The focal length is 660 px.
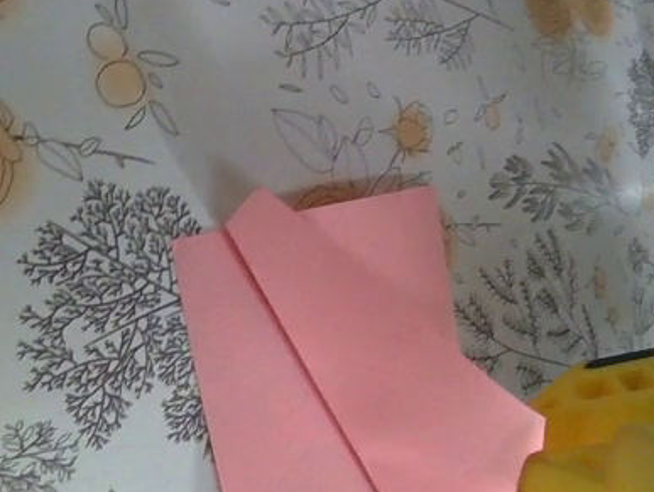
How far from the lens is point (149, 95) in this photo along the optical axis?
156 millimetres

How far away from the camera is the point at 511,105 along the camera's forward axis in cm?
26.4

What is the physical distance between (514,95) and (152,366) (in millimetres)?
184

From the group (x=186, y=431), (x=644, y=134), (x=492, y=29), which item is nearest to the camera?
(x=186, y=431)

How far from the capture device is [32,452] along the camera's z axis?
0.437 ft

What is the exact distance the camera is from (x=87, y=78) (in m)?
0.145

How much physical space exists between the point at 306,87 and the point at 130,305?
0.083m

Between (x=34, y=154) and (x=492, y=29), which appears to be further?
(x=492, y=29)

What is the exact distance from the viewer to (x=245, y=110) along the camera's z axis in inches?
6.90

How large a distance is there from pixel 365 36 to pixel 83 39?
0.314 ft

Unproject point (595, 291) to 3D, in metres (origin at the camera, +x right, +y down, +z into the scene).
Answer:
(0.117, 0.020, 0.301)

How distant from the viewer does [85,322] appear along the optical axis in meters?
0.142

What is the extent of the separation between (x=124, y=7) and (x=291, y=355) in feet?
0.327

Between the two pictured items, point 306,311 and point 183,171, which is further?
point 306,311

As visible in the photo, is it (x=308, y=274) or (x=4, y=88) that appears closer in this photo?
(x=4, y=88)

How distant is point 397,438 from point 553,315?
4.34 inches

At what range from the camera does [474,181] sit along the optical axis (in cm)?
24.4

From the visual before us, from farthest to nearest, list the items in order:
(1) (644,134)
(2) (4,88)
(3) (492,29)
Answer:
(1) (644,134), (3) (492,29), (2) (4,88)

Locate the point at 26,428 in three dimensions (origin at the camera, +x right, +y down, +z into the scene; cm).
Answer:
(-6.3, 3.8, 13.2)

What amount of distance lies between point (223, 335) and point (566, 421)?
0.099 metres

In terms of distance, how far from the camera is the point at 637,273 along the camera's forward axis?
33.1 centimetres

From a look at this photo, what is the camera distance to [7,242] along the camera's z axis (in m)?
0.131

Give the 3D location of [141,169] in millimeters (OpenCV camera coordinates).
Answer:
(-44, -18, 153)
